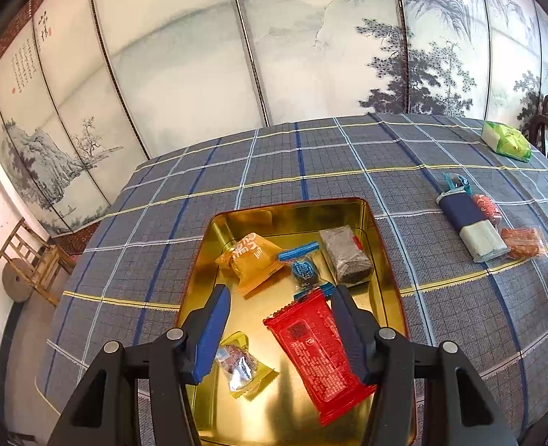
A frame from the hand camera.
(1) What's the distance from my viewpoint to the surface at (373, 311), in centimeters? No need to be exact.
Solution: 19cm
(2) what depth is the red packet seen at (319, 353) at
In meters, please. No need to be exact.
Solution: 0.16m
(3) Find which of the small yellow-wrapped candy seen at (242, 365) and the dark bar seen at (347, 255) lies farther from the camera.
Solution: The dark bar
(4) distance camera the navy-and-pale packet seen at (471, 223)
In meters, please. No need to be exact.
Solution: 0.21m
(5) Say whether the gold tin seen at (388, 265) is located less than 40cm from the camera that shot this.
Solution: Yes
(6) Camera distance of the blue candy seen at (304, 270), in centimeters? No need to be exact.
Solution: 21cm
